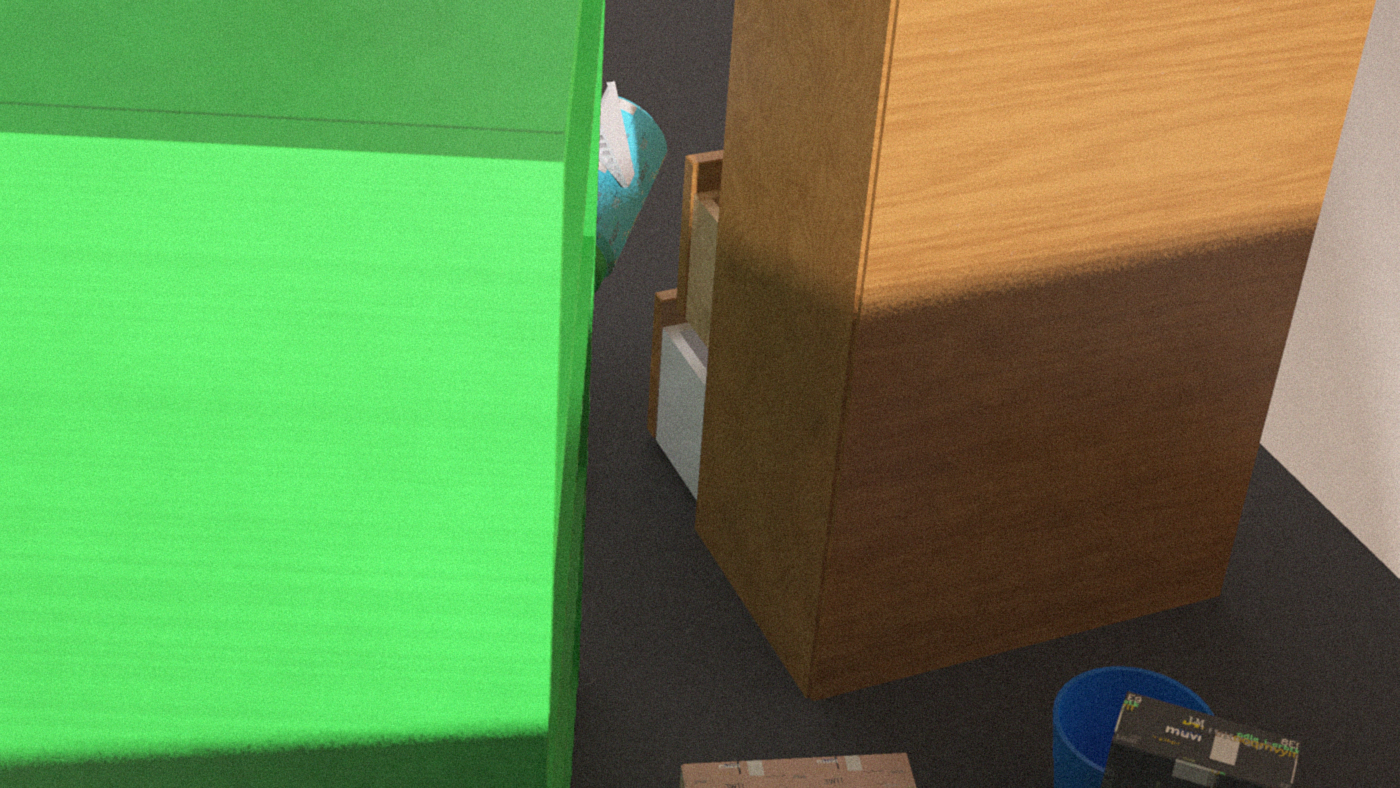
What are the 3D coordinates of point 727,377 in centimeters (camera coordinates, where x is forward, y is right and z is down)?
(131.9, 1.7, -1.0)

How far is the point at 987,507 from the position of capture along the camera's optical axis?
1261 mm

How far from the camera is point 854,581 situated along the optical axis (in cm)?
125.0

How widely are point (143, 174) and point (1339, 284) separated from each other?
2.944m

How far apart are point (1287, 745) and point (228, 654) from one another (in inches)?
22.71

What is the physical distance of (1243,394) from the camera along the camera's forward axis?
51.02 inches

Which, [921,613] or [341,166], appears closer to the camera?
[341,166]

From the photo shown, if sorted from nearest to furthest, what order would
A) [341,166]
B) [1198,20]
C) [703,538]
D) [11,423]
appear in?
[341,166]
[11,423]
[1198,20]
[703,538]

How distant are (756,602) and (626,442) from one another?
19.9 cm

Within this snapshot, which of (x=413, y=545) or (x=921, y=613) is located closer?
(x=413, y=545)

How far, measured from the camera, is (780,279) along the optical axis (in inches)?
47.92

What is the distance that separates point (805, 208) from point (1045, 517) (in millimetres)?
257

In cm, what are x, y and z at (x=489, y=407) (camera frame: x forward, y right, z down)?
(61.2, -6.0, 0.4)

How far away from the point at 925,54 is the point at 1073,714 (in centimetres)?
39.1

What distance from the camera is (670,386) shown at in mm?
1445

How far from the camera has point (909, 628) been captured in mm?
1294

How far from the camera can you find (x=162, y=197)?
1.879ft

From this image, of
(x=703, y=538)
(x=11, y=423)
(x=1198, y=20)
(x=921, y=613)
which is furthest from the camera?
(x=703, y=538)

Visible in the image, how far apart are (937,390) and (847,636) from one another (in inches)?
6.84

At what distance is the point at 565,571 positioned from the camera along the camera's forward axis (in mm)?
892

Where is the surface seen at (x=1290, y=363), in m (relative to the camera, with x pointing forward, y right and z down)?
(3.103, 0.847, -0.044)

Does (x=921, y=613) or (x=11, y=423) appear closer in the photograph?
(x=11, y=423)

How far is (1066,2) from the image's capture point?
1073mm
